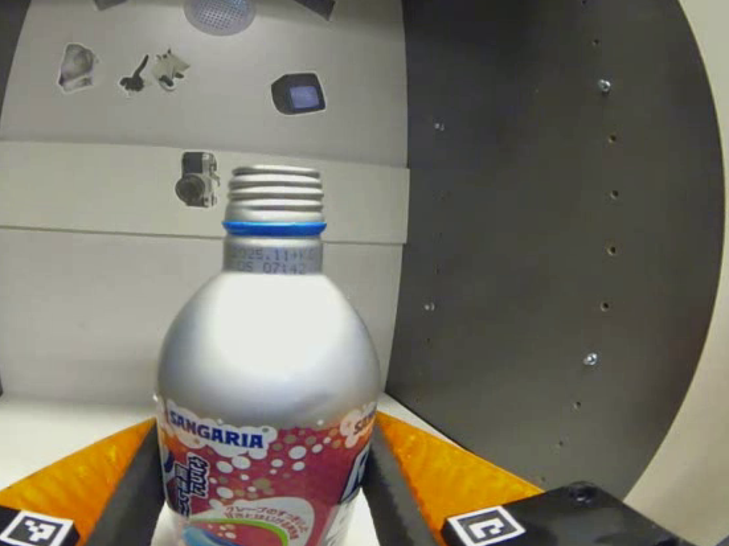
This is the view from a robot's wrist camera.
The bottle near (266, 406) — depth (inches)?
Around 3.5 inches.
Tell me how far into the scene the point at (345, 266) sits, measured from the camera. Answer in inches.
Its depth is about 13.7 inches.
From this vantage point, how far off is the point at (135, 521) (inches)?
Roughly 3.2 inches.
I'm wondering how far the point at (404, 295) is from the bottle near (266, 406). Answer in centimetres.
I get 27.8 centimetres.
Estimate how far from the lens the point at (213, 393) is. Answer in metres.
0.090 metres, roughly.
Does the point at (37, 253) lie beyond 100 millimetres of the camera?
yes
